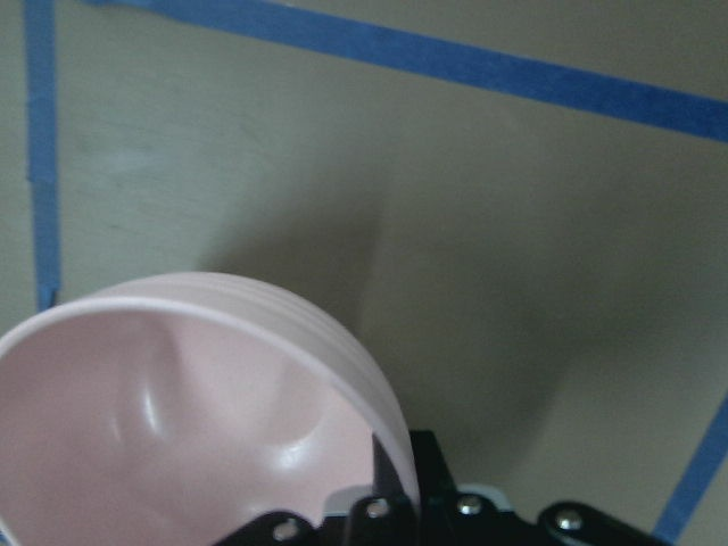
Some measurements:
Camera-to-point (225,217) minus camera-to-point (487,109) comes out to 2.3 cm.
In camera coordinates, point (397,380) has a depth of 18.2 cm.
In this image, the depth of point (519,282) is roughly 16.4 cm.
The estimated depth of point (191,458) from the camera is 18.6 cm.
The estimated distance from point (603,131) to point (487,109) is 3.2 cm.
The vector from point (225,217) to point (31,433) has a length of 8.4 cm.
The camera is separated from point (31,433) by 15.1 cm.
